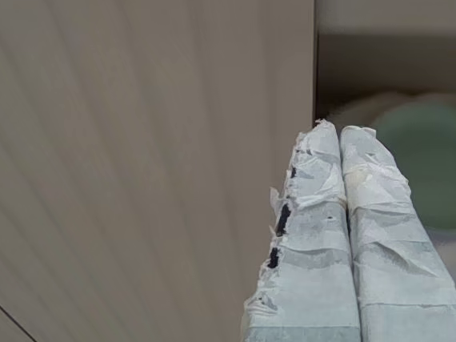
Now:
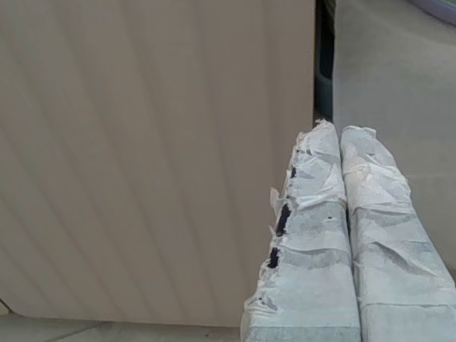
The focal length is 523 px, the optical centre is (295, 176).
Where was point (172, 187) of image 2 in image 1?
[211, 325]
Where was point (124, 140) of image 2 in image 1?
[182, 305]
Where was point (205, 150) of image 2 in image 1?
[235, 310]
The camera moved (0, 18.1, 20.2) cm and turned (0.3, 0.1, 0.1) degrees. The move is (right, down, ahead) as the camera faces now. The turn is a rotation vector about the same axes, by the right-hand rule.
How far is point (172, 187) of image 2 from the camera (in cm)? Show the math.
In image 1: (211, 325)
Lens distortion: small
Corrected for the turn = (211, 325) rotated by (-0.3, -0.1, -0.1) degrees = (210, 328)
Parallax in y = 328 − 187 = 141 px
Pixels from centre = 328 − 176 = 152 px
Depth = (focal length × move down − pixels from centre × move ahead) ÷ parallax = (523 × 18.1 − 152 × 20.2) ÷ 141 = (9466.3 − 3070.4) ÷ 141 = 6395.9 ÷ 141 = 45.4 cm
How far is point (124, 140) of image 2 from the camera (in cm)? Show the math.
In image 1: (182, 305)
Lens distortion: small
Corrected for the turn = (182, 305) rotated by (-0.3, -0.1, -0.1) degrees = (181, 308)
Parallax in y = 308 − 140 = 168 px
Pixels from centre = 308 − 176 = 132 px
Depth = (focal length × move down − pixels from centre × move ahead) ÷ parallax = (523 × 18.1 − 132 × 20.2) ÷ 168 = (9466.3 − 2666.4) ÷ 168 = 6799.9 ÷ 168 = 40.5 cm
